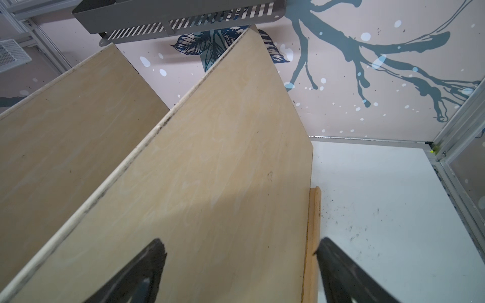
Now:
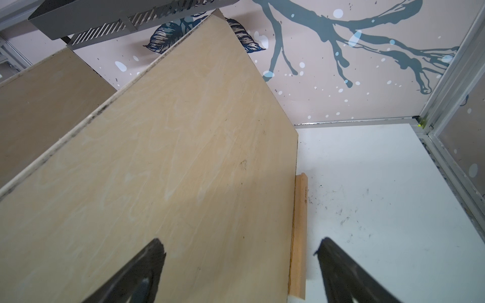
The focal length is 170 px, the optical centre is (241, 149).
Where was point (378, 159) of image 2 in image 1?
[390, 181]
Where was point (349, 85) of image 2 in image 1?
[367, 105]
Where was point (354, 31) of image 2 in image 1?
[379, 55]
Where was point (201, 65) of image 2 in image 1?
[241, 79]
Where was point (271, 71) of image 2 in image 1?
[292, 83]
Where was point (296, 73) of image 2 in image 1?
[316, 88]
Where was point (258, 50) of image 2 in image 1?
[282, 62]
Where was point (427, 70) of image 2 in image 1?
[446, 100]
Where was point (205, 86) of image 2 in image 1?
[243, 99]
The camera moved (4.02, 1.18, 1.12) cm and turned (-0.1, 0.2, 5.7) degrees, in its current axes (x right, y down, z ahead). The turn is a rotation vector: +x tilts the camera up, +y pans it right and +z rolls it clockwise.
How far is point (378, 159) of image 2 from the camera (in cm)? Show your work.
Same point in image 1: (390, 181)
Lens distortion: small
With the camera's turn undone = (390, 181) rotated by (0.1, -0.2, -5.7) degrees = (391, 166)
Shift in x = 391 - 378 = 13 px
Pixels from centre = 391 - 241 = 150 px
Depth = (focal length · move right - pixels from centre · move ahead) / shift = (170 · 4.02 - 150 · 1.12) / 13 = (683.4 - 168) / 13 = 515.4 / 13 = 39.6 cm
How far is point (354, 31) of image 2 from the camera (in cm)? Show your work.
Same point in image 1: (379, 55)
Lens distortion: small, but non-square pixels can throw off triangulation
Depth ≈ 36.7 cm
